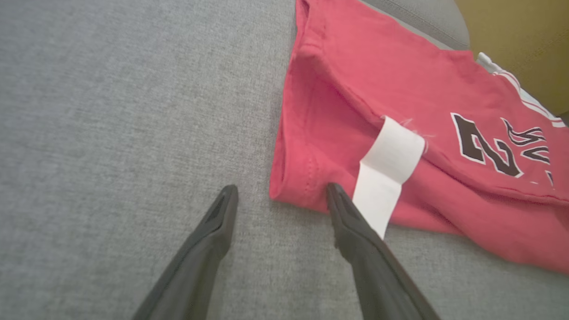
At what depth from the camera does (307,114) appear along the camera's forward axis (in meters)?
0.12

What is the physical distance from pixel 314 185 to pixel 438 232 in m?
0.09

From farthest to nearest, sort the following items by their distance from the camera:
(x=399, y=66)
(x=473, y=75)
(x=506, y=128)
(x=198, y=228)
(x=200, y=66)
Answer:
(x=473, y=75)
(x=506, y=128)
(x=399, y=66)
(x=200, y=66)
(x=198, y=228)

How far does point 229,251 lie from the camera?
9.1 centimetres

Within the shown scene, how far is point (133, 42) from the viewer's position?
0.384ft

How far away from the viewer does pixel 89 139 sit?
0.294 ft

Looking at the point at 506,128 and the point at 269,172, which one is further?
the point at 506,128

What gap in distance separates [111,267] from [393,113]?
17.4 cm

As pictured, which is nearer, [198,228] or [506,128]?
[198,228]

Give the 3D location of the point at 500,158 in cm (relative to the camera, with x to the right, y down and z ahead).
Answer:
(18.8, -0.1, 19.1)

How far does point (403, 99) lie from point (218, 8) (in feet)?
0.49

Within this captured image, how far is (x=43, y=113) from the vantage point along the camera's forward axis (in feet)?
0.29

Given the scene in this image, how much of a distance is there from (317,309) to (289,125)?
86 millimetres

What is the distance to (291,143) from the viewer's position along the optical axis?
4.22 inches

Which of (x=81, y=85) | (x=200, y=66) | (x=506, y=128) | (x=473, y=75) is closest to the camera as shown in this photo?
(x=81, y=85)

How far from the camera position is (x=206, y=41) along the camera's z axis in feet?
0.44

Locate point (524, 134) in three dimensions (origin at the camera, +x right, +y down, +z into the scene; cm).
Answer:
(25.3, -2.7, 23.0)

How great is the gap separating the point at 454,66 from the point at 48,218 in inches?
13.38

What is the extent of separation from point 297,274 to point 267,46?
138 millimetres

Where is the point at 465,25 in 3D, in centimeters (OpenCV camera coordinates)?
(43.7, -32.7, 54.1)

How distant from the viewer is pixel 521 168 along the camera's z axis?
196 mm

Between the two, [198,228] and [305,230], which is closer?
[198,228]

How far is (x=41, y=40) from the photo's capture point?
0.10m
